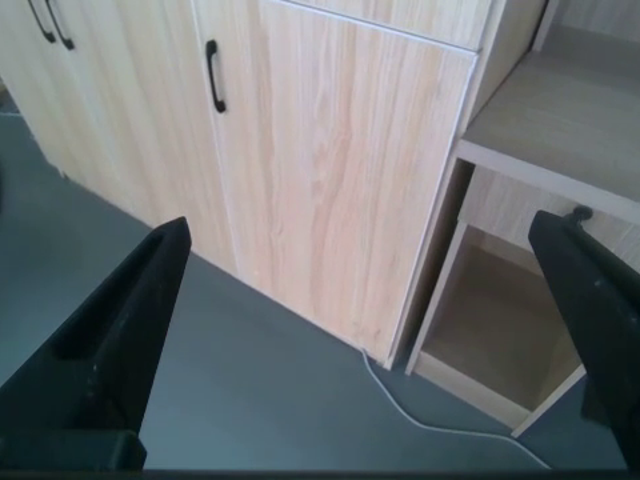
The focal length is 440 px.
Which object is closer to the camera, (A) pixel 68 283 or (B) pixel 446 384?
(B) pixel 446 384

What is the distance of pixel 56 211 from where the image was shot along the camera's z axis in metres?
1.321

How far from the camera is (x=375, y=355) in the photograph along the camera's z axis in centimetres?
97.9

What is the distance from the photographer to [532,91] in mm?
635

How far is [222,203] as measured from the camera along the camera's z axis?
0.934 metres

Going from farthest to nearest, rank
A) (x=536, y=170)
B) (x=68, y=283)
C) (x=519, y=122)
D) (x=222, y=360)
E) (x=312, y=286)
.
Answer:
(x=68, y=283)
(x=222, y=360)
(x=312, y=286)
(x=519, y=122)
(x=536, y=170)

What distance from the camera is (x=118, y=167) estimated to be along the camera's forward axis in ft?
3.607

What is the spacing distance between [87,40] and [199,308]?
0.642m

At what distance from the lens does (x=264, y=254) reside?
964 millimetres

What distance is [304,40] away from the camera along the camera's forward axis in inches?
23.12

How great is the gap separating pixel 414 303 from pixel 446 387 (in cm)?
29.4

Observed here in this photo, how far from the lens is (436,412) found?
97.6cm

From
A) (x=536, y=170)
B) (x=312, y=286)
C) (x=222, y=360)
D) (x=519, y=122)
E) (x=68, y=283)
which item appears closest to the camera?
(x=536, y=170)

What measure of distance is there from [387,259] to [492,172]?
0.825 ft

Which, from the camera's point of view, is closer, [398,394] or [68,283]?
[398,394]

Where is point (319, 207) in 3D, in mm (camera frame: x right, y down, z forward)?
(0, -55, 773)

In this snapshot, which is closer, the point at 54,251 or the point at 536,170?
the point at 536,170

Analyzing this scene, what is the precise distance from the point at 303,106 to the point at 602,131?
402 millimetres

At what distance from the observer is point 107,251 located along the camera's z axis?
1228mm

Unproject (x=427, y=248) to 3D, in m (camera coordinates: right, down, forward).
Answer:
(0.176, 0.016, 0.717)

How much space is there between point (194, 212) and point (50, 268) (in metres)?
0.499

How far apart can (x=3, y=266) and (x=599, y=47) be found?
1461 mm

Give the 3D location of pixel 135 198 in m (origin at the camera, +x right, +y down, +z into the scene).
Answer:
(-0.480, -0.108, 1.148)
